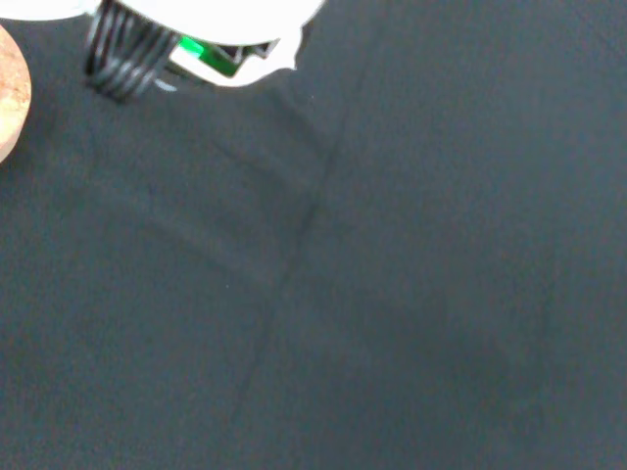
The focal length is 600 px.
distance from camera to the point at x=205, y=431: 0.300 meters.
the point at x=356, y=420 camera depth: 0.350 meters.
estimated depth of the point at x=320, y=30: 0.404 meters.
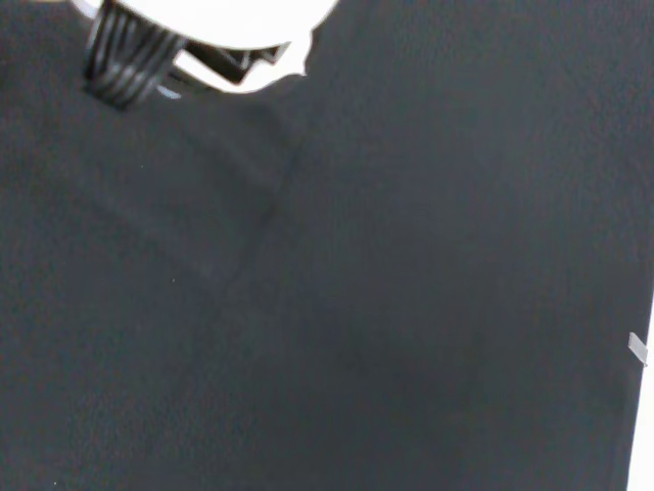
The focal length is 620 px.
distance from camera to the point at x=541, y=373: 0.543 meters.
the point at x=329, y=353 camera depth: 0.384 meters.
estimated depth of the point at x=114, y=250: 0.301 meters.
